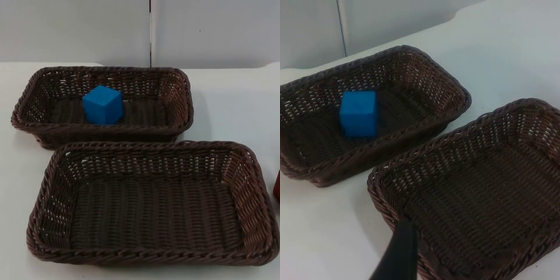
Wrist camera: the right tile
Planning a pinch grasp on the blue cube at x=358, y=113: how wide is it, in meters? 0.054 m
